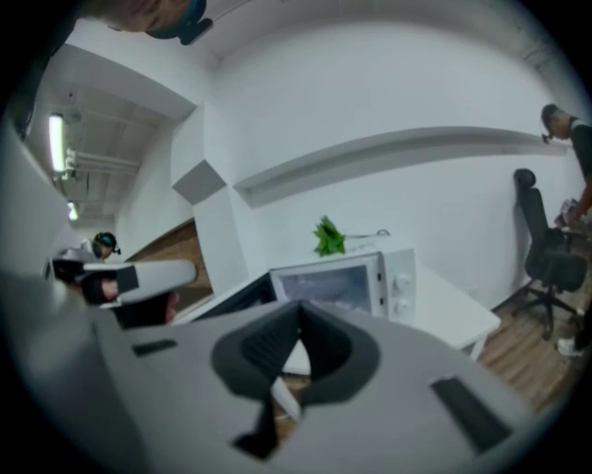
- estimated depth of pixel [300, 246]: 34.9 inches.
- pixel [267, 201] depth value: 36.4 inches.
- pixel [282, 130] observed depth: 26.4 inches.
